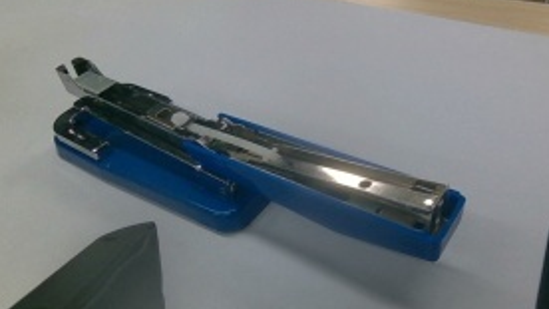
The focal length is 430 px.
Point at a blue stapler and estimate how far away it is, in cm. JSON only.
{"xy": [217, 166], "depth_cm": 17.8}
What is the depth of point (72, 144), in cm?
22.1
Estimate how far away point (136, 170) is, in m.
0.207
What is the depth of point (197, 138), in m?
0.185
